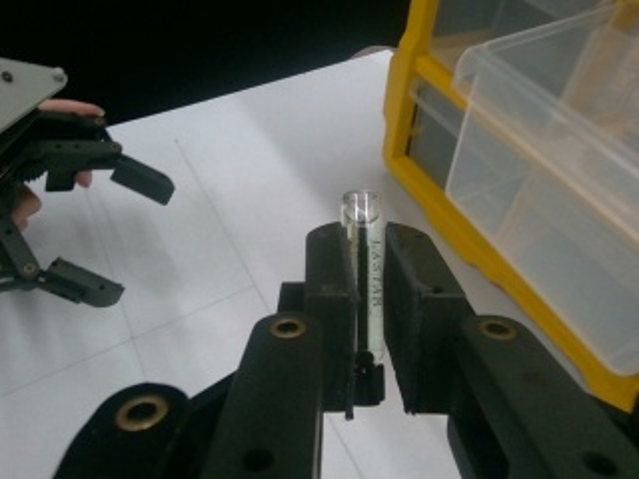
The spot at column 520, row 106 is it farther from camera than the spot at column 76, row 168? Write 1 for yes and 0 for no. 0
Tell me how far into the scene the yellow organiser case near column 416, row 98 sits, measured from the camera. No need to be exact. It's about 326 mm away.
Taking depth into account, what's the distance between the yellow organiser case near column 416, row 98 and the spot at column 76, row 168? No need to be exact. About 244 mm.
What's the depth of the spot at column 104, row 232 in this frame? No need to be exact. 359 mm.
